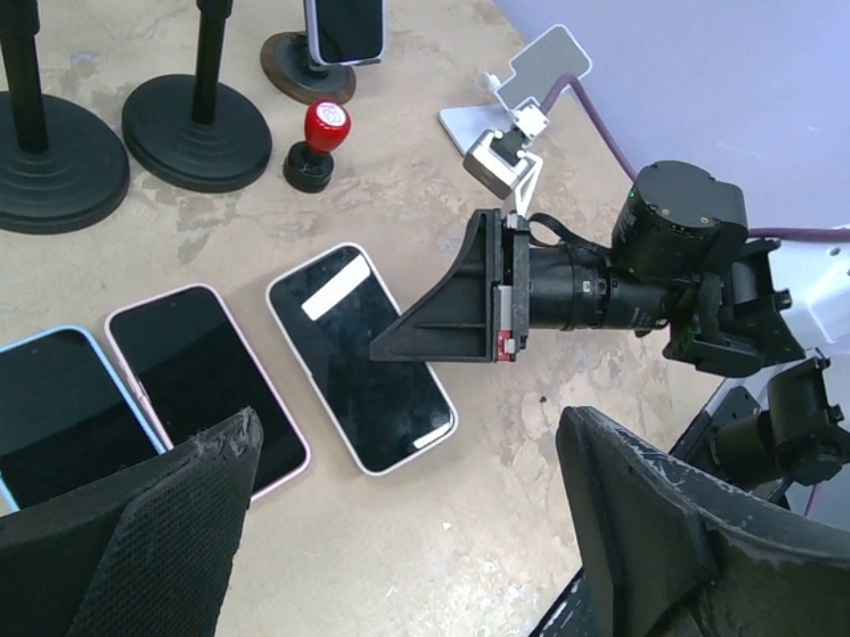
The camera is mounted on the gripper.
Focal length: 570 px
If you nudge a selection box from the white phone at (331, 301) to the pink-cased phone at (116, 348) on this image using arrow keys, do you press right or left?
[1] right
[2] left
2
Which way would a fan aimed from the white phone at (331, 301) at the pink-cased phone at (116, 348) push the air, right or left as seen by the camera?
[1] left
[2] right
1
